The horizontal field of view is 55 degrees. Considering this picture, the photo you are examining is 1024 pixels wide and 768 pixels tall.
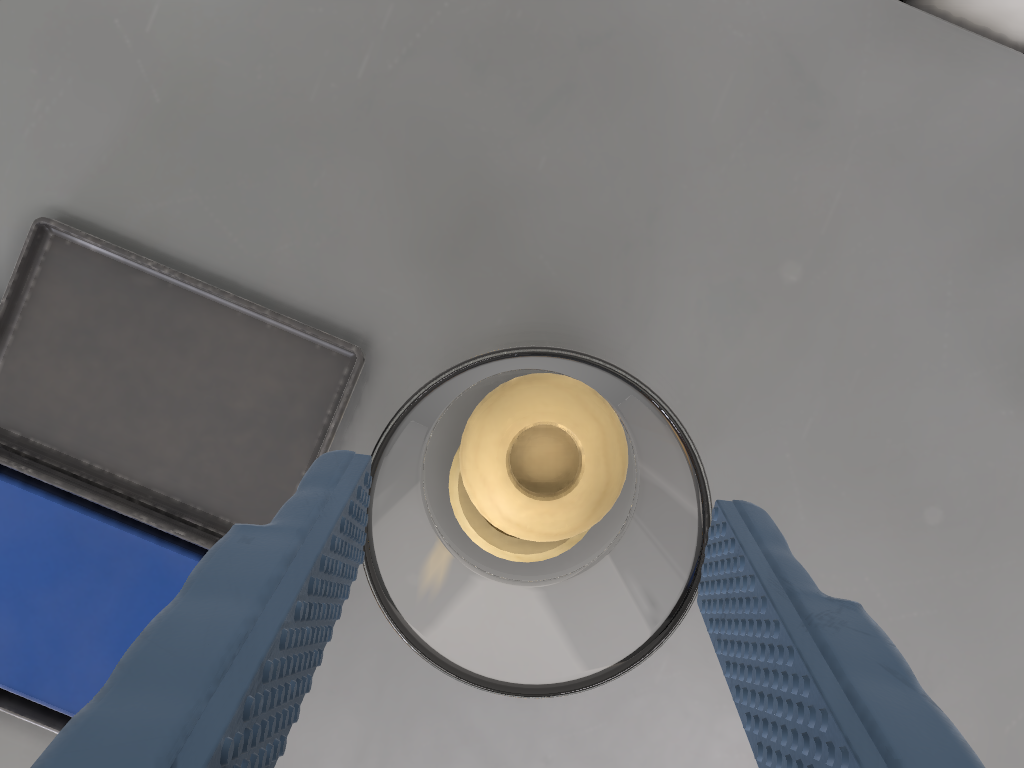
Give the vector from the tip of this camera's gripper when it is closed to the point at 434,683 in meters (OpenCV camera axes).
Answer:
(-0.030, 0.065, 0.107)

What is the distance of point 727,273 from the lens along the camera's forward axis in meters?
0.307

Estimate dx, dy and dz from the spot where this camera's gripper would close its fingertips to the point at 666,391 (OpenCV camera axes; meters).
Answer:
(0.044, -0.028, 0.103)

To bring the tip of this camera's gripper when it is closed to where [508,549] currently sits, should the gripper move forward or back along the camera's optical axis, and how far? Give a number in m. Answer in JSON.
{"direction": "forward", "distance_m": 0.084}

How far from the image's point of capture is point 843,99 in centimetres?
30.5

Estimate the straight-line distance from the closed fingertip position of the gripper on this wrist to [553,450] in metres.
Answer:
0.075

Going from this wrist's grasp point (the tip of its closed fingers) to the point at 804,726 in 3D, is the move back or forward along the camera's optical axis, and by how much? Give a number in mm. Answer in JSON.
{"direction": "back", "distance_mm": 72}

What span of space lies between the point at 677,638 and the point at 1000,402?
0.127 m

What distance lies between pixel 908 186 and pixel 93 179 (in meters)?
0.257

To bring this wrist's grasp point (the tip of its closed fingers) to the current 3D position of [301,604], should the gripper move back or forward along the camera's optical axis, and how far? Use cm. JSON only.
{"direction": "back", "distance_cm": 6.8}

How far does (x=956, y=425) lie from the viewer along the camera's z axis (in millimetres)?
309

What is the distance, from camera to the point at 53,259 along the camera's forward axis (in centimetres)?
30.5

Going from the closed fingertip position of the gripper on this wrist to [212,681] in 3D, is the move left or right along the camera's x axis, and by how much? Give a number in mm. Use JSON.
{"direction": "left", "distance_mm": 40}

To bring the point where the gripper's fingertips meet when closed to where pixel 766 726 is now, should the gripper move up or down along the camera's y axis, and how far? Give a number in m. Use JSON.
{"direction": "down", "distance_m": 0.022}

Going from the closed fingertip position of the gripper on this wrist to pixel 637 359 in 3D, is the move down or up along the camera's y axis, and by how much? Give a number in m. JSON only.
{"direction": "up", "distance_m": 0.039}

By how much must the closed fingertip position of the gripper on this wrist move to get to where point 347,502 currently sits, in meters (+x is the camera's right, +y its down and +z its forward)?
(-0.035, -0.009, -0.030)

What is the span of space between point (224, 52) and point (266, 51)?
13 mm

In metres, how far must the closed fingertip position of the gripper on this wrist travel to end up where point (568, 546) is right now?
0.088

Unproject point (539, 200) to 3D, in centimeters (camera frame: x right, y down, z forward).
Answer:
(0.9, -5.8, 30.6)

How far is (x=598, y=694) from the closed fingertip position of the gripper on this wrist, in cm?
12.9
